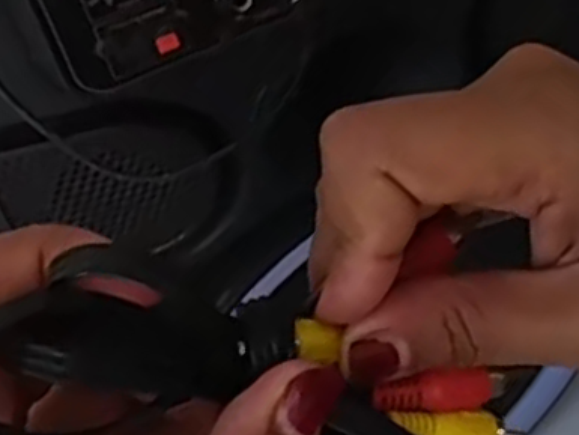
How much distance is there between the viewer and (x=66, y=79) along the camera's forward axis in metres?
0.374

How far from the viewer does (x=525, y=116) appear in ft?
0.562

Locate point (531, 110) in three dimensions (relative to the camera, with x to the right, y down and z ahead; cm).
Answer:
(4.7, -2.0, 17.2)

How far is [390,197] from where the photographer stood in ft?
0.577

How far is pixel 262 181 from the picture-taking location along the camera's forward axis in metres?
0.451

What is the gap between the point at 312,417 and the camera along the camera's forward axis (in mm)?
185

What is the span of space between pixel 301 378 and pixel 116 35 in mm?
222

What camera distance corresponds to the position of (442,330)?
0.195m

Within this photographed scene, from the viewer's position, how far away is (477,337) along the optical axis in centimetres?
19.5

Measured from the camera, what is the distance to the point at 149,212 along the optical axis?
1.465 feet

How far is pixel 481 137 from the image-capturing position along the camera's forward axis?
6.71 inches

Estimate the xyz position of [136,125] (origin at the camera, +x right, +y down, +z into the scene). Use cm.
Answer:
(-6.5, -4.1, 41.6)

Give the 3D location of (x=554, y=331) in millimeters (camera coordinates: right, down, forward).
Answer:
(56, 24, 191)
